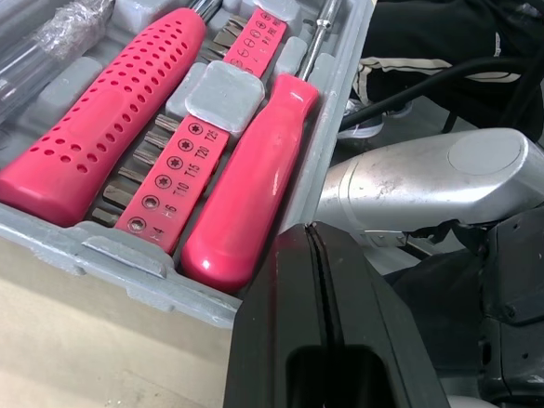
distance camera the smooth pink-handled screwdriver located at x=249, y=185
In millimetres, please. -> About 107 mm
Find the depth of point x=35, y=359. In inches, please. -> About 3.7 in
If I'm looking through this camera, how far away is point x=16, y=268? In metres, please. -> About 0.099 m
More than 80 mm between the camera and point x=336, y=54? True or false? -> True
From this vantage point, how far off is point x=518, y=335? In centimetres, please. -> About 18.4 cm
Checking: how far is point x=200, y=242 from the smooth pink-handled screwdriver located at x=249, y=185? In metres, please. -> About 0.022 m
